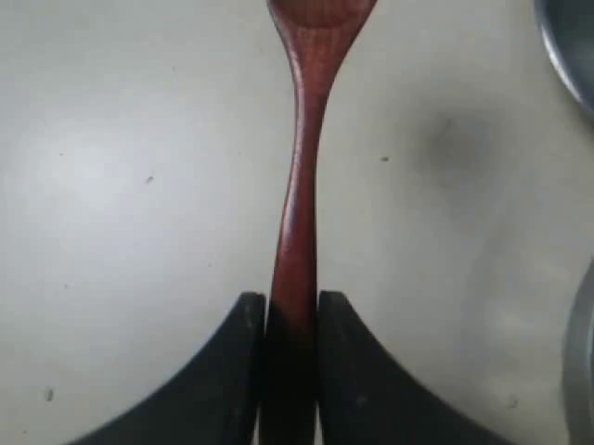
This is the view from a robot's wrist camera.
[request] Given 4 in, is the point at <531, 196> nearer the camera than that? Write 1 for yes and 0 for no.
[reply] 0
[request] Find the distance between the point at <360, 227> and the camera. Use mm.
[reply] Its depth is about 191 mm.
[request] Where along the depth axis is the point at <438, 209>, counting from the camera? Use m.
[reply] It's roughly 0.189 m from the lens.
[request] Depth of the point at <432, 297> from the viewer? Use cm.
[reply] 17.8 cm from the camera.
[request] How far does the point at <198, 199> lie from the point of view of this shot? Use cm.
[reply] Maybe 20.7 cm.
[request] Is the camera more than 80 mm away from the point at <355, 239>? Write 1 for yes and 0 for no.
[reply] 1
